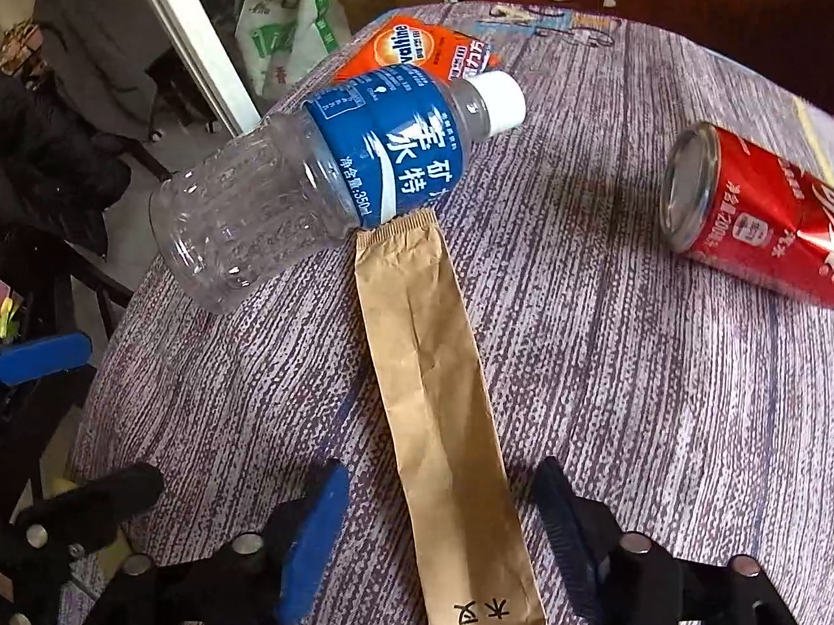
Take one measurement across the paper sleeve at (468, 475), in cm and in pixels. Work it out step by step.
True size ≈ 3.3 cm
Edge pixels: (402, 488), (504, 469)
Size in the image = √((504 - 402)² + (488 - 469)²) = 104 px
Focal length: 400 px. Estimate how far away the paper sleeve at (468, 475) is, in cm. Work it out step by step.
Distance from the camera = focal length × true size / size in the image = 400 × 3.3 / 104 = 12.7 cm
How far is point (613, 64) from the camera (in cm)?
20.6
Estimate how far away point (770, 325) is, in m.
0.130
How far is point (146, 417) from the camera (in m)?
0.152
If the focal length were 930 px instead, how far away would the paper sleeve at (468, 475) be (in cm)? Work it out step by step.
Distance from the camera = focal length × true size / size in the image = 930 × 3.3 / 104 = 29.5 cm
